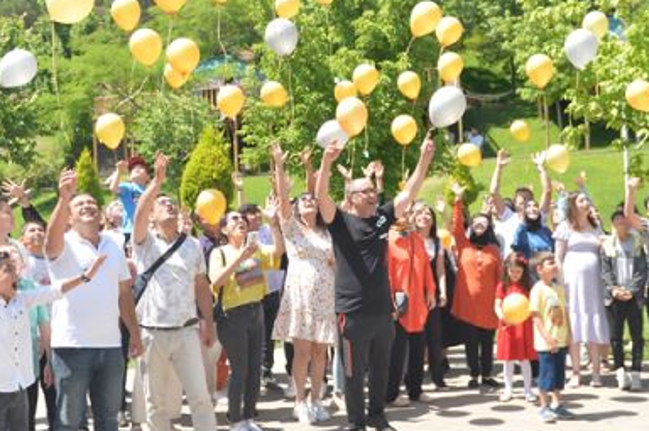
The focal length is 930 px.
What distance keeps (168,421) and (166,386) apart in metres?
0.25

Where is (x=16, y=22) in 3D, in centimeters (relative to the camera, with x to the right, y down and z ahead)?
(-1242, -777, 3691)

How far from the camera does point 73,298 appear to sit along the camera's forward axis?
581 cm

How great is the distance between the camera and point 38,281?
20.1ft

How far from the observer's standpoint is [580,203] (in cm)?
863

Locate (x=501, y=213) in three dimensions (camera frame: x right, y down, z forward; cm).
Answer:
(198, -3, 1039)

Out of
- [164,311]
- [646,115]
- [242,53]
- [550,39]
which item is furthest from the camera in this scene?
[242,53]

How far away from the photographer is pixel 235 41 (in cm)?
5211

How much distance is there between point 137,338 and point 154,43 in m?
2.96

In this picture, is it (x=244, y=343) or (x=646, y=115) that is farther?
(x=646, y=115)

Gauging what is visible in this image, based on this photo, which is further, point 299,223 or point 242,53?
point 242,53

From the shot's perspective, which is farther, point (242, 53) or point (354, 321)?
point (242, 53)

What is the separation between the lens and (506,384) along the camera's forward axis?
28.5ft

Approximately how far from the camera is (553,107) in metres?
47.2

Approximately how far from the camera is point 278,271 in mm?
9308

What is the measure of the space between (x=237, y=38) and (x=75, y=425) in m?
47.8

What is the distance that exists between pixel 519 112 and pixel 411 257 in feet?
135

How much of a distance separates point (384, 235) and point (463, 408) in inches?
86.5

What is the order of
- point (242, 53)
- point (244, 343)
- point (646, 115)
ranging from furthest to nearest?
point (242, 53)
point (646, 115)
point (244, 343)

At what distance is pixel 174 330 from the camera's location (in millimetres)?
6536

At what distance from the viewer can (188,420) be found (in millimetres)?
8384

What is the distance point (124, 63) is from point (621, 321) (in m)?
41.4

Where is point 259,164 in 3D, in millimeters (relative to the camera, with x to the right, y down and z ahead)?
(-1666, -1316, 23742)
